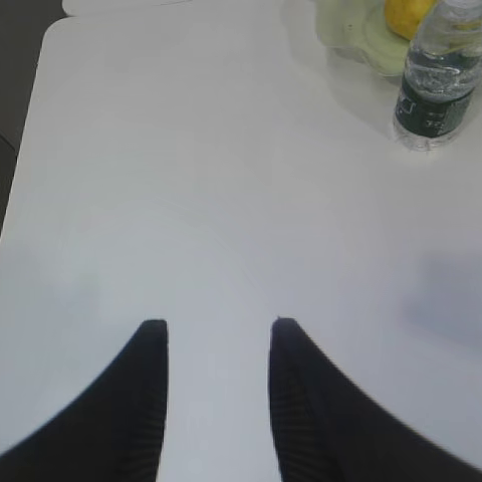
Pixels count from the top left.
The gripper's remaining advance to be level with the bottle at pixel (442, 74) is 313 millimetres.
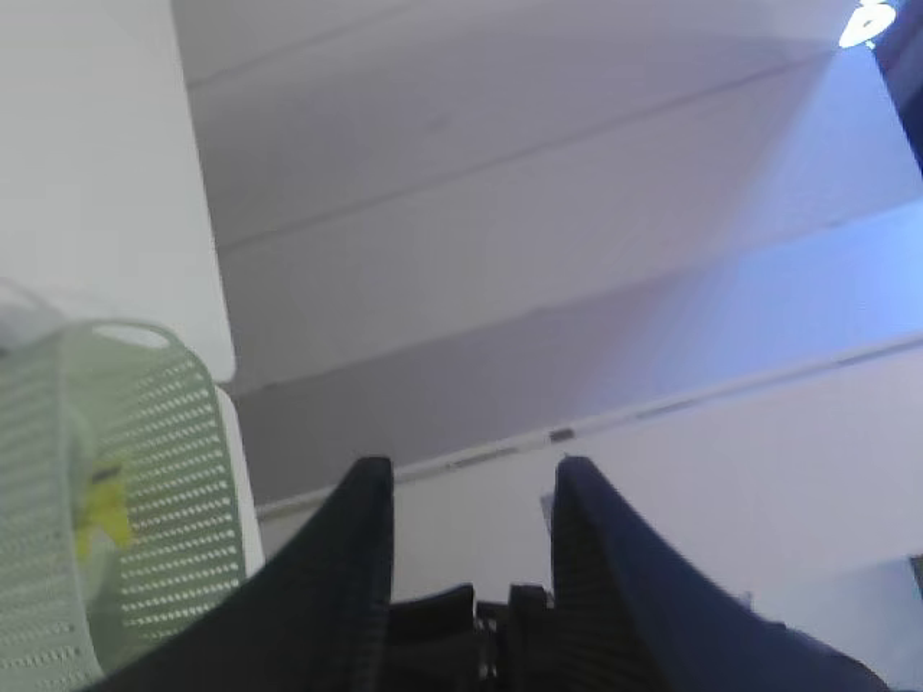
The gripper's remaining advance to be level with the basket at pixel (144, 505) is 317 millimetres.
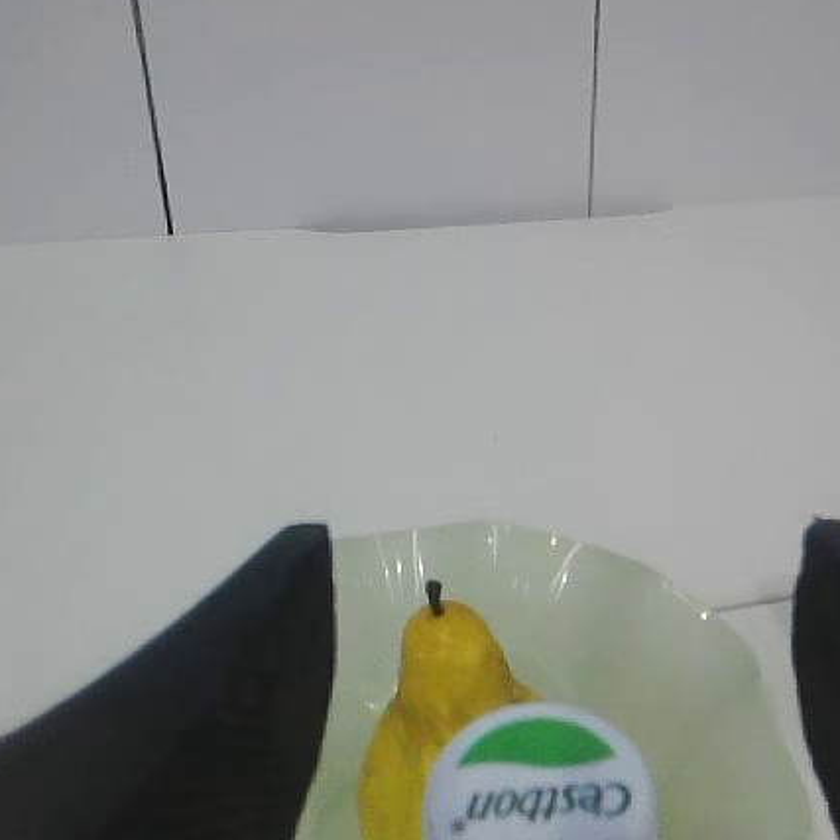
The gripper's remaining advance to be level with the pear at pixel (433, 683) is 126 millimetres.
